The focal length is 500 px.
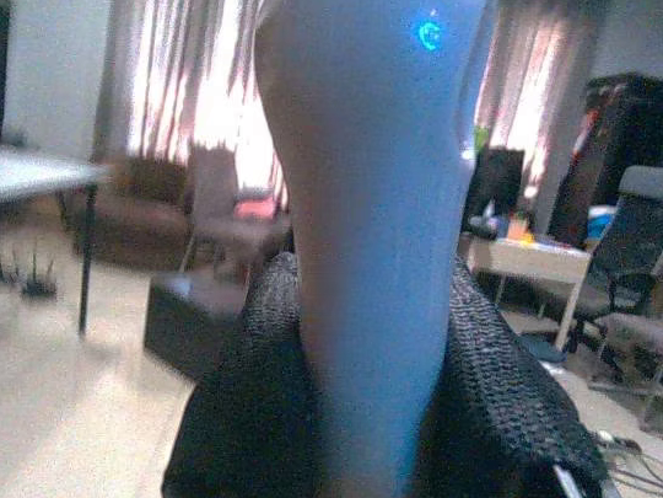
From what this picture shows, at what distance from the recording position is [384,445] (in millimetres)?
65

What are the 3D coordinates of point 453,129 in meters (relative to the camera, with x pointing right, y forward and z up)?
(0.015, 0.060, 0.014)

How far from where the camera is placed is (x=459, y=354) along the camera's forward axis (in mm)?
67

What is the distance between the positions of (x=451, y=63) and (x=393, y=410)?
4.3cm

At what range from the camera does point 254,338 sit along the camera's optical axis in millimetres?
65

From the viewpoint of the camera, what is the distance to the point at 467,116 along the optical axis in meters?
0.063

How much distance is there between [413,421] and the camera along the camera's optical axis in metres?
0.065

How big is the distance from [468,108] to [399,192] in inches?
0.59

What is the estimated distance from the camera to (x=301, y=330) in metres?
0.066

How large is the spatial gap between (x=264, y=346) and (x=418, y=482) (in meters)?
0.029

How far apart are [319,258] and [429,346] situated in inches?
0.68

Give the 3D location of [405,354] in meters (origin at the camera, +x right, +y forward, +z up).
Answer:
(0.009, 0.061, -0.013)

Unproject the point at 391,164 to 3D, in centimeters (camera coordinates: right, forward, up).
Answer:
(0.7, 5.8, 1.0)

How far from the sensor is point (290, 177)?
6.2 cm

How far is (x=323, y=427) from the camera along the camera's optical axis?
0.066m

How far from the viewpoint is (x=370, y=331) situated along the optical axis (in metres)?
0.060

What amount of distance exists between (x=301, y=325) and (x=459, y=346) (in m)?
0.022
